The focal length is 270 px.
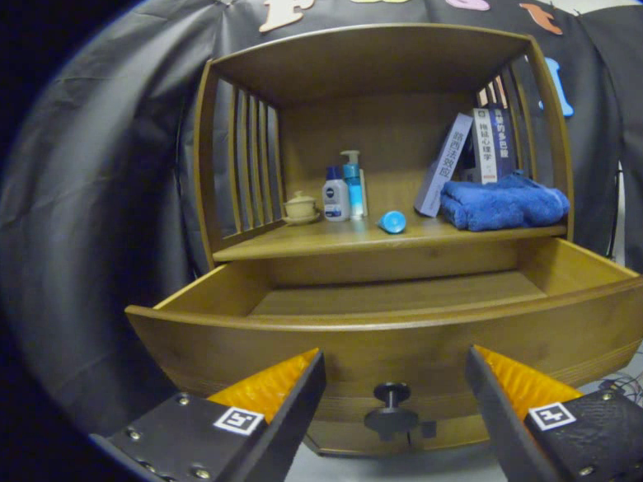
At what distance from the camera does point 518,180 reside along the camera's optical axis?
0.359 m

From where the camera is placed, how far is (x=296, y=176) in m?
0.712

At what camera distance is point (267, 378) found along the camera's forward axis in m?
0.112

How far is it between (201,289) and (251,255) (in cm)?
9.4

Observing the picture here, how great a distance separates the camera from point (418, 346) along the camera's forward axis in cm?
15.5

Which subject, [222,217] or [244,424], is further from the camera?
[222,217]

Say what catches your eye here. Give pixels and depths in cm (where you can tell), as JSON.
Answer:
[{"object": "folded blue towel", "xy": [504, 202], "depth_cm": 28.2}, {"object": "dark knob", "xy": [392, 406]}, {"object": "cabinet", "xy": [375, 52], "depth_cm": 36.8}, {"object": "small blue bottle", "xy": [392, 222], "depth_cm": 35.7}, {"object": "small lidded cup", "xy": [300, 209], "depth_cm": 61.9}]

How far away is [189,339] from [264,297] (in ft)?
0.955

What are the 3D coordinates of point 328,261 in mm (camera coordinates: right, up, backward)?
(12, -43, -497)

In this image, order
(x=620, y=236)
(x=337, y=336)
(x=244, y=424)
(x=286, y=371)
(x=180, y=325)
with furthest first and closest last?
1. (x=620, y=236)
2. (x=180, y=325)
3. (x=337, y=336)
4. (x=286, y=371)
5. (x=244, y=424)

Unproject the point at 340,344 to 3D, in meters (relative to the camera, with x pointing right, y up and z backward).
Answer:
(0.010, -0.079, -0.168)

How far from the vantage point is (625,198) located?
0.530 meters

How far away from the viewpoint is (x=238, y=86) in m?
0.452

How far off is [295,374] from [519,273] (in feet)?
1.536

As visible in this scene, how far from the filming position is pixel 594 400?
0.125 feet

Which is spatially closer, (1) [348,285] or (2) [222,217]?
(1) [348,285]

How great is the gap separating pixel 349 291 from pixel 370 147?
423 mm

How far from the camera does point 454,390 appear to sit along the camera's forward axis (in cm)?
15.8
